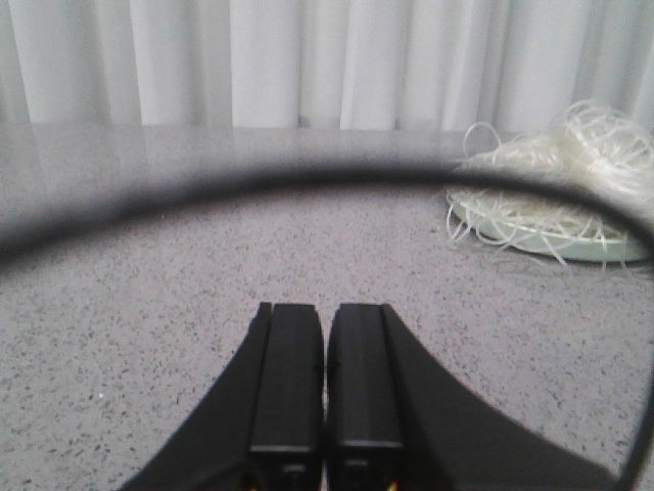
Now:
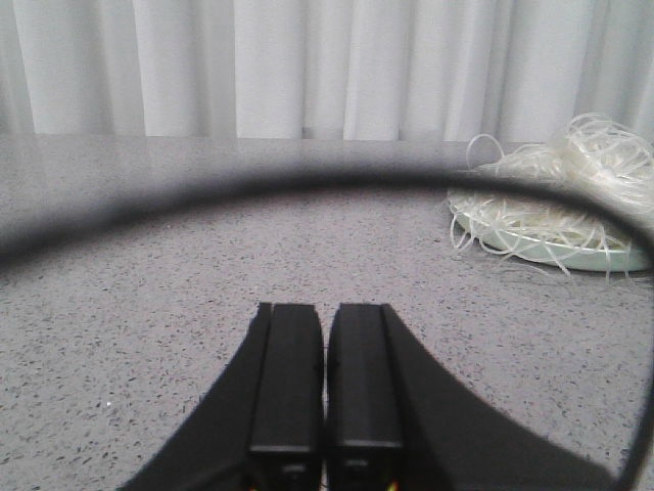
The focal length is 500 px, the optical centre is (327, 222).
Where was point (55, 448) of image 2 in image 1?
[47, 441]
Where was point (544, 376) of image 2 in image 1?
[539, 368]
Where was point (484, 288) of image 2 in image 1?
[480, 279]
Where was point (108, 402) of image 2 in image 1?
[101, 394]
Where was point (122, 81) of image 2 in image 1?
[115, 69]
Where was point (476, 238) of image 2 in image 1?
[473, 229]
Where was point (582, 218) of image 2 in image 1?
[579, 208]
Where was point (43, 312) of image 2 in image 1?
[35, 303]
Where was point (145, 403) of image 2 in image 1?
[138, 395]
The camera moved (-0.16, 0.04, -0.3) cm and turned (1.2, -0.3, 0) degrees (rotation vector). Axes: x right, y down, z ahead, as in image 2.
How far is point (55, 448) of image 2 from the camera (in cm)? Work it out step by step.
Same point in image 1: (47, 441)
Lens distortion: small
With the camera's turn undone = (47, 441) rotated by (-1.2, 0.3, 0) degrees = (48, 453)
Disparity in x = 48 - 55 = -7 px, too small to triangulate
Depth by eye ≈ 20.1 cm
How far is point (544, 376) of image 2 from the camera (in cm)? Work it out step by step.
Same point in image 1: (539, 368)
Lens distortion: small
With the camera's turn undone = (539, 368) rotated by (-1.2, 0.3, 0) degrees = (543, 380)
Disparity in y = 380 - 376 = 4 px, too small to triangulate
Depth by eye ≈ 24.5 cm
